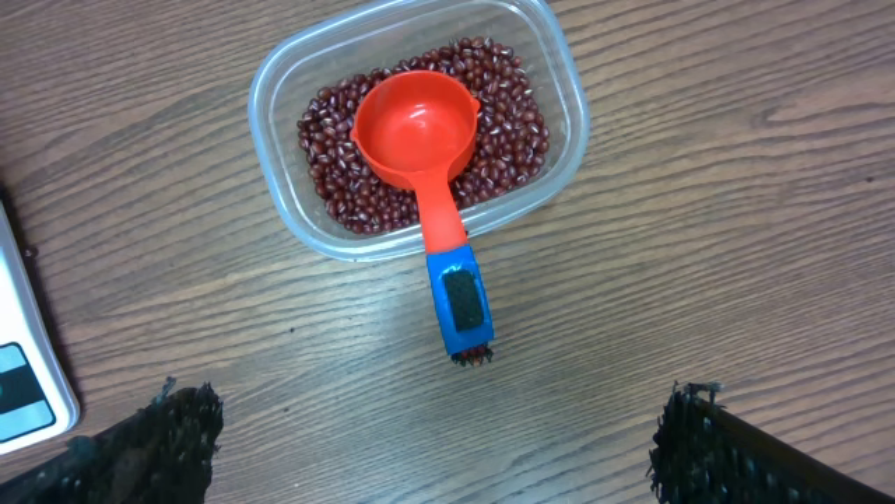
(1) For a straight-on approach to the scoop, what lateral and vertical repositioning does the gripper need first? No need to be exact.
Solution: Jog 0.02 m to the left and 0.04 m up.
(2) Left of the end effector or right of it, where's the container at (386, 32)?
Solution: I'd say left.
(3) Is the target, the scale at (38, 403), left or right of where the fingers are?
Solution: Left, that's it.
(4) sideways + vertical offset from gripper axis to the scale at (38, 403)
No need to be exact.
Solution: The sideways and vertical offset from the gripper's axis to the scale at (38, 403) is 0.24 m to the left and 0.13 m down.
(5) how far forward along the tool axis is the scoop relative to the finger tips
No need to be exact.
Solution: The scoop: 0.19 m.
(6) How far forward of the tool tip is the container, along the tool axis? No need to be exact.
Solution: Something like 0.18 m.
